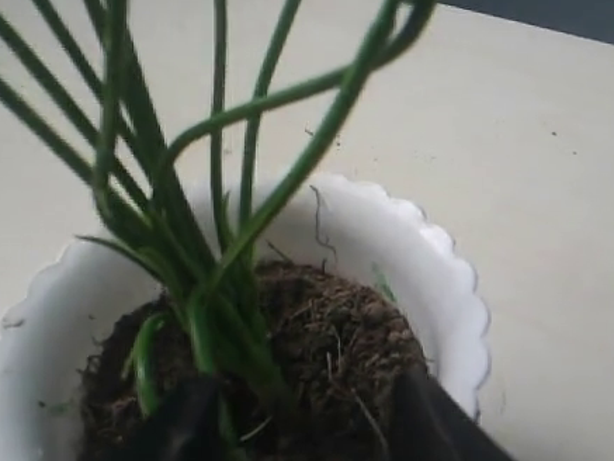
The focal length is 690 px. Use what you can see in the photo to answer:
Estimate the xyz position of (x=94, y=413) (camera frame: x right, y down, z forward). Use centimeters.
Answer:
(-5.6, 4.8, 18.2)

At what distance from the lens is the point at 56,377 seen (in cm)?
17.7

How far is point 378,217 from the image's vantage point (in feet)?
0.631

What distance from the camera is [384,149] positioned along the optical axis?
13.95 inches

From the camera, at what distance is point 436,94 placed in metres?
0.388

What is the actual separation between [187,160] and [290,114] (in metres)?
0.066

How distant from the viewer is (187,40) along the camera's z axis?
483 mm

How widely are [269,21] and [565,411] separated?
34.9 cm

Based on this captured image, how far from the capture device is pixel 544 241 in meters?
0.291

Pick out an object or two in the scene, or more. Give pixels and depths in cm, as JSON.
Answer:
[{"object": "soil", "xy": [328, 352], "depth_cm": 19.7}]

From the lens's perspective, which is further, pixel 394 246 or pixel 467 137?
pixel 467 137

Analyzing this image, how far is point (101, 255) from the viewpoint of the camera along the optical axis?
0.192m

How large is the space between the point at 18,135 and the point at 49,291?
0.877 ft

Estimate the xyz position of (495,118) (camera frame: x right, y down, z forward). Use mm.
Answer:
(98, -58, 363)

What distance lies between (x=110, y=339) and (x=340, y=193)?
7.6 centimetres

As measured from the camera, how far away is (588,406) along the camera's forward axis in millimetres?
230

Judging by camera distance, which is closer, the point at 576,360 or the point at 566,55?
the point at 576,360

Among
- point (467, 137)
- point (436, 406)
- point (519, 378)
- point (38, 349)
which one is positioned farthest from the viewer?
point (467, 137)
